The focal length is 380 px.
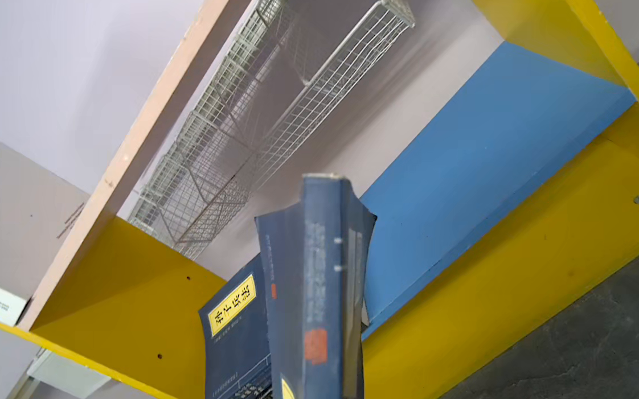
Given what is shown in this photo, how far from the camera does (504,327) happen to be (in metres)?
0.41

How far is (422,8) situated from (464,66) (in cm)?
9.7

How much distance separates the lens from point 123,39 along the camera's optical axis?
1.915ft

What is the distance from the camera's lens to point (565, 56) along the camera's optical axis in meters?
0.33

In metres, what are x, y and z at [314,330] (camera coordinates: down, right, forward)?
(0.024, -0.001, 0.075)

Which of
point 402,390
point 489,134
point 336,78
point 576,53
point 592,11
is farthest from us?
point 402,390

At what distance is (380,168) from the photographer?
0.66 m

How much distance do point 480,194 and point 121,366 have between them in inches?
15.78

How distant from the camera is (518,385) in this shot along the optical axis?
0.37 metres

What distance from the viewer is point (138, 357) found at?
426mm

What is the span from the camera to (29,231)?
393mm

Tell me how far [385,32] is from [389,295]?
0.25m

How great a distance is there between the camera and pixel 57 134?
0.70 metres

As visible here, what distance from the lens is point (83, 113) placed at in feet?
2.19

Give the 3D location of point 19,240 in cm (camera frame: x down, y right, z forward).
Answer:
(3.8, -29.9, 38.0)

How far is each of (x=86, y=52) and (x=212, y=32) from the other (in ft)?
1.53

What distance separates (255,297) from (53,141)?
0.53m

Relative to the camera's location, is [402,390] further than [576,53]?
Yes

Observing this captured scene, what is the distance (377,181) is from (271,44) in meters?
0.23

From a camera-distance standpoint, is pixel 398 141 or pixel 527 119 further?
pixel 398 141

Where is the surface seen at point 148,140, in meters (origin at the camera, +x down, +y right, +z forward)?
(-0.043, -0.134, 0.300)

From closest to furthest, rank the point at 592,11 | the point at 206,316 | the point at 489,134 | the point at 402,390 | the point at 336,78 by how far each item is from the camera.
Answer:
the point at 592,11
the point at 489,134
the point at 336,78
the point at 402,390
the point at 206,316

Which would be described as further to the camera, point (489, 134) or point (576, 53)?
point (489, 134)
